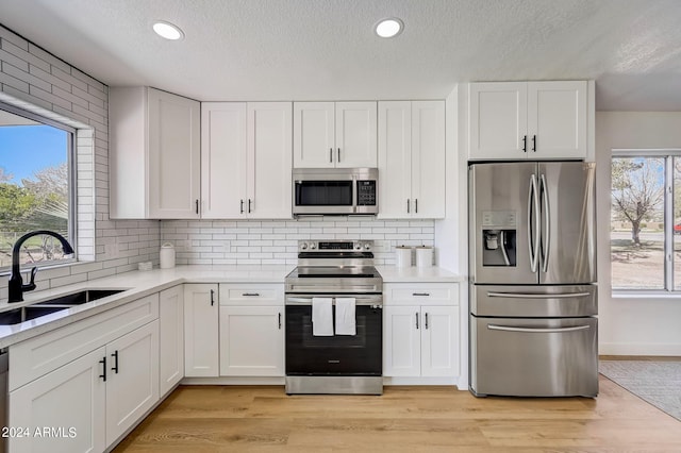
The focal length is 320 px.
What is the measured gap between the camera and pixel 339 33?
1867 millimetres

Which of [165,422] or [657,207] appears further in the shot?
[657,207]

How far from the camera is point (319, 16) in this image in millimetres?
1721

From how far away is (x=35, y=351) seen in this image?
133 cm

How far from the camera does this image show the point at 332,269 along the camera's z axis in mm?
3018

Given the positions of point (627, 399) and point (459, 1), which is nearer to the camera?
point (459, 1)

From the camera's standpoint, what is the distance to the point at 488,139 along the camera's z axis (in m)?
2.52

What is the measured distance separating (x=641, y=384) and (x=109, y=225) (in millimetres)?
4476

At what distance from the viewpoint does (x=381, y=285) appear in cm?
251

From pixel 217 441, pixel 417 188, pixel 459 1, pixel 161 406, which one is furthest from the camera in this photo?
pixel 417 188

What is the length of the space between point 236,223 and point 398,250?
162 centimetres

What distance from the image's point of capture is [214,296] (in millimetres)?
2537

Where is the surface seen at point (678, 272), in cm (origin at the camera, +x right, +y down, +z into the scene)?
(342, 47, 327)

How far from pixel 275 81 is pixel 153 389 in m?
2.36

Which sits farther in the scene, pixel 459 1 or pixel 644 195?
pixel 644 195

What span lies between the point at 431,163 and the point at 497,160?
21.5 inches

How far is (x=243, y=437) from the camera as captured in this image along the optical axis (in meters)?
2.01

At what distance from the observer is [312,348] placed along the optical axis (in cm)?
248

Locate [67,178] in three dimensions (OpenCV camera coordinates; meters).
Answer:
(-2.01, -0.36, 2.38)

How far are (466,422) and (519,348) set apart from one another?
675 mm

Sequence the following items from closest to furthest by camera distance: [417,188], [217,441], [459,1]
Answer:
1. [459,1]
2. [217,441]
3. [417,188]

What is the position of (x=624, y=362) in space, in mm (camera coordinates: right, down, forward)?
(2654, 1270, 3025)

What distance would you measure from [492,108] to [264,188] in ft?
6.55
